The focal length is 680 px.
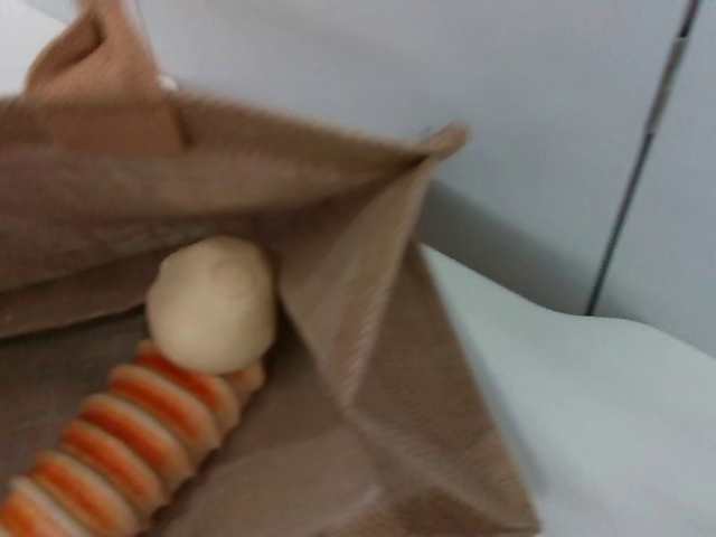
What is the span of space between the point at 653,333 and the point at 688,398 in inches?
1.58

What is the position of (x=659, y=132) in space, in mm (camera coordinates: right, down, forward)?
(126, -59, 293)

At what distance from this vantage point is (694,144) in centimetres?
28.6

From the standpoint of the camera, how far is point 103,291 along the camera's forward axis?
0.387 m

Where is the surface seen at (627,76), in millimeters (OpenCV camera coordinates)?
(109, -81, 286)

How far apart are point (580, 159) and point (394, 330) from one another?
4.86 inches

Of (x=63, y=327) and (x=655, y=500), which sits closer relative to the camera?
(x=655, y=500)

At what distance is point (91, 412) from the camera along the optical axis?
30.1cm

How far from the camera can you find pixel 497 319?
37.5 cm

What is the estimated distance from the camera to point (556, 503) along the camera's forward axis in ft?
0.996

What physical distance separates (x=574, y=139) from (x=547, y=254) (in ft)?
0.257

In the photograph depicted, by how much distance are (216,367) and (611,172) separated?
0.205 m

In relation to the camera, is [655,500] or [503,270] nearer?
[655,500]

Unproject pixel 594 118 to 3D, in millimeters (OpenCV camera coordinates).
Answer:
(103, -69, 308)

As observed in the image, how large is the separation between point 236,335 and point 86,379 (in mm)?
111

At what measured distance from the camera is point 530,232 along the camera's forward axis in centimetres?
37.9

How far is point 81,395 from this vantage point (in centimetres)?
36.2

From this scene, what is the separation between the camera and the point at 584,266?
14.52 inches

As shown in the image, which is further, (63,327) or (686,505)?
(63,327)

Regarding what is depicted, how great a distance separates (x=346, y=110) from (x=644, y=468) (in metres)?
0.261

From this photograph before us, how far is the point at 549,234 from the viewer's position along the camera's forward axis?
1.217 feet
